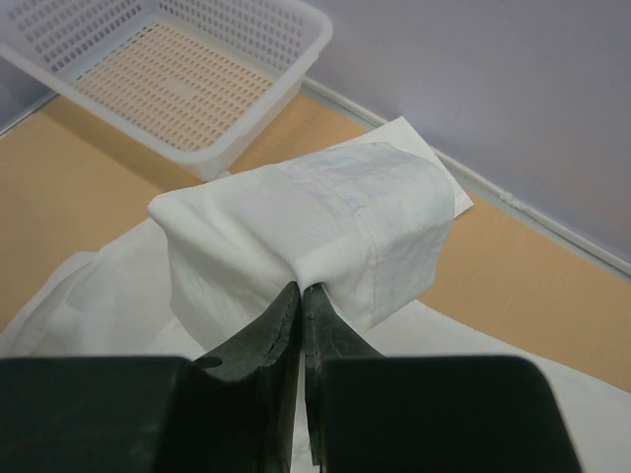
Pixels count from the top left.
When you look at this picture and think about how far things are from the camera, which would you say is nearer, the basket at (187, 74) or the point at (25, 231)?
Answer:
the point at (25, 231)
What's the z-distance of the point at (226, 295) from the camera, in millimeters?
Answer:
178 mm
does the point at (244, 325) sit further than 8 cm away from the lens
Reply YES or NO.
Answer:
YES
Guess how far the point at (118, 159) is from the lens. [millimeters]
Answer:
482 mm
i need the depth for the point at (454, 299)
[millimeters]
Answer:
428 mm
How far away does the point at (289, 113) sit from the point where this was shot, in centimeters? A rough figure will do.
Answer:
53 cm
